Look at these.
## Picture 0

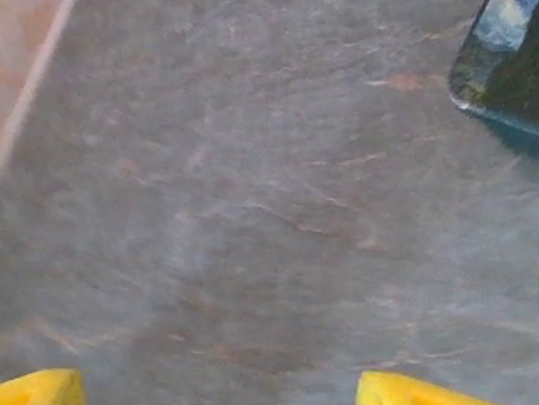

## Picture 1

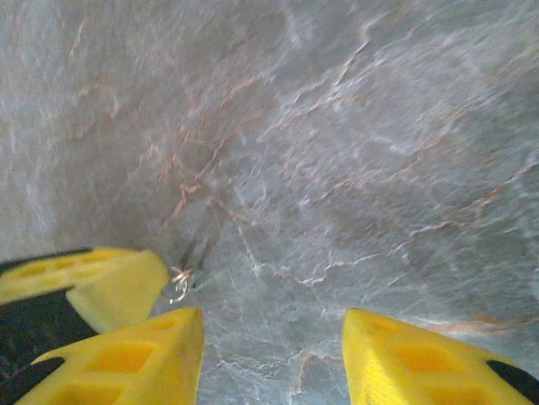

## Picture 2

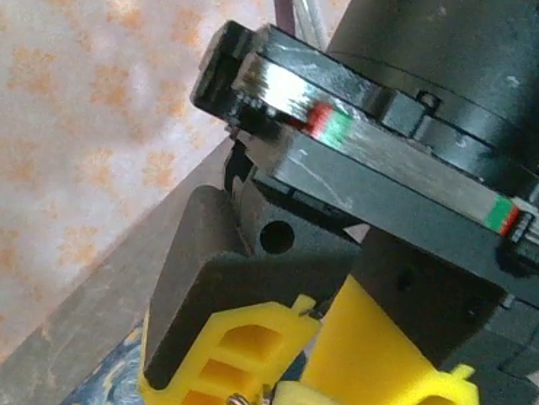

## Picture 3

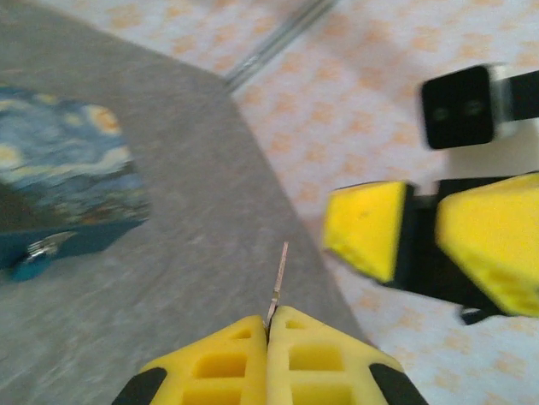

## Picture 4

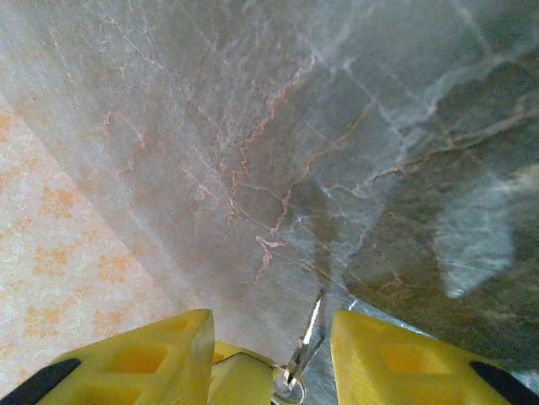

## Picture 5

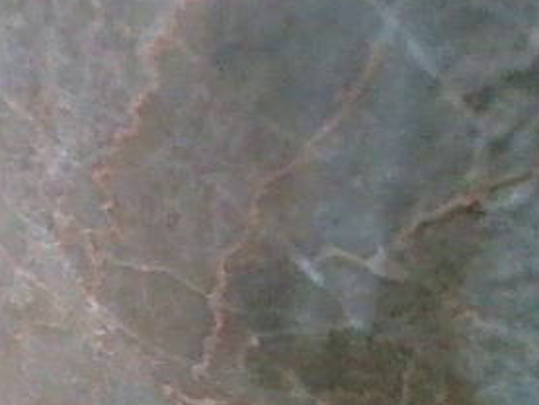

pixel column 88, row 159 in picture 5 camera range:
7.3 cm.
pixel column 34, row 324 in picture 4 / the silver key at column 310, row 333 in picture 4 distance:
57.4 cm.
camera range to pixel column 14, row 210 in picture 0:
60.2 cm.
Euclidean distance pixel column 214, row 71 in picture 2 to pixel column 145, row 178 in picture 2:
58.9 cm.
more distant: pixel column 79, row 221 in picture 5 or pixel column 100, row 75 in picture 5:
Pixel column 79, row 221 in picture 5.
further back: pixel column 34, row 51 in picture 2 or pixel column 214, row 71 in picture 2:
Pixel column 34, row 51 in picture 2.
